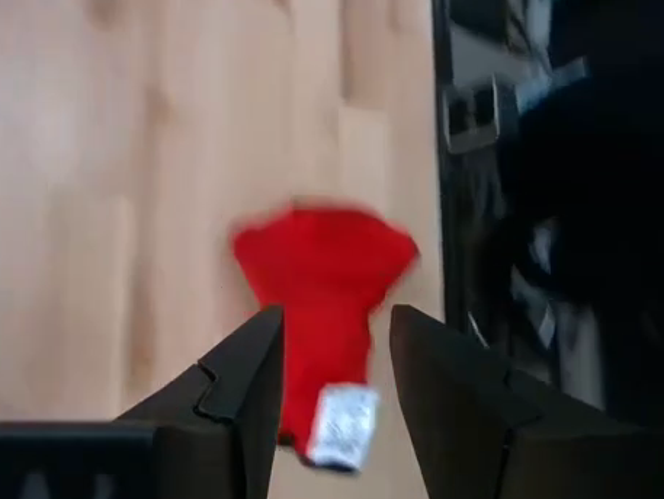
### Quick one: depth of the spot at pixel column 132, row 368 in millimetres?
approximately 235 mm

### Between the spot at pixel column 275, row 50 and the spot at pixel column 159, row 325, what's the distance in millimetres?
approximately 199 mm

### Verify: the spot at pixel column 159, row 325 has smaller depth from the camera than the spot at pixel column 395, row 13. Reply YES or NO.
YES

